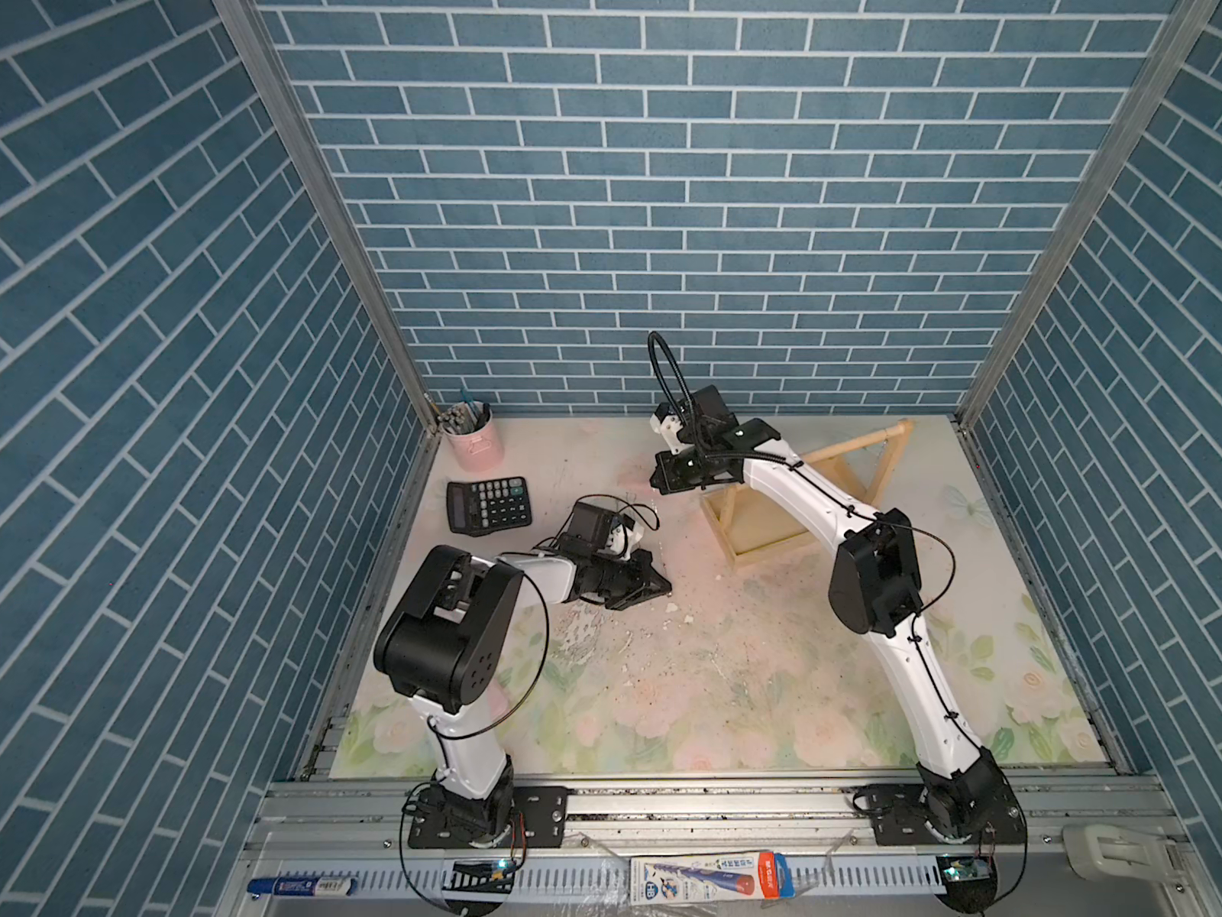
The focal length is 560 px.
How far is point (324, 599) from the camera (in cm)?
90.3
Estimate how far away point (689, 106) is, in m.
0.796
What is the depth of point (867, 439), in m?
0.872
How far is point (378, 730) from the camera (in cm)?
83.1
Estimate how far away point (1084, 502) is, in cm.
91.8
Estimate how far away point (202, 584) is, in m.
0.659
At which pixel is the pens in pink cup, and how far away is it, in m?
(470, 415), 1.088 m
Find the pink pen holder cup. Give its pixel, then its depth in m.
(480, 450), 1.071 m
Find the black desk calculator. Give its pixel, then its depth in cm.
(476, 507), 105.1 cm
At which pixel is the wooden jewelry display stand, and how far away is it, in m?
(752, 528), 1.026 m
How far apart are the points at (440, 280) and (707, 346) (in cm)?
50.9
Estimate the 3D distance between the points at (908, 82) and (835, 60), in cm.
11.2
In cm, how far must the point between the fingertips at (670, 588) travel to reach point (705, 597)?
6.5
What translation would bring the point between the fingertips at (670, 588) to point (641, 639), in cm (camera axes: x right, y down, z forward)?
-4.7, 7.9, -2.6
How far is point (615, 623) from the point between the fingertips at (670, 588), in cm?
10.8
